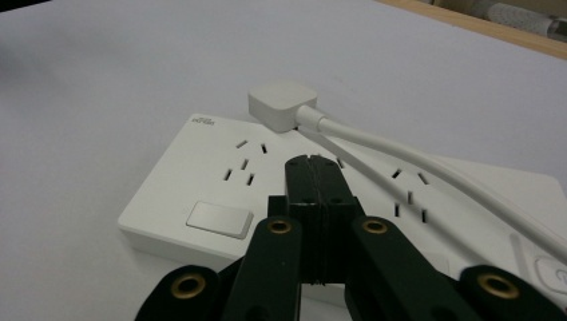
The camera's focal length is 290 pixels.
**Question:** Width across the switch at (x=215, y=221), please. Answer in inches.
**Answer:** 0.5 in

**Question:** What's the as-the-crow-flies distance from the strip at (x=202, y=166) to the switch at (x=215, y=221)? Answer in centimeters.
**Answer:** 3.6 cm

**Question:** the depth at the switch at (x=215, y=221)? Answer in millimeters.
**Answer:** 136 mm

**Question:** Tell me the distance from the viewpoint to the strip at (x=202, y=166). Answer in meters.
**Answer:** 0.158 m

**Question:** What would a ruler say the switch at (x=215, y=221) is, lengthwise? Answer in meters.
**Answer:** 0.029 m

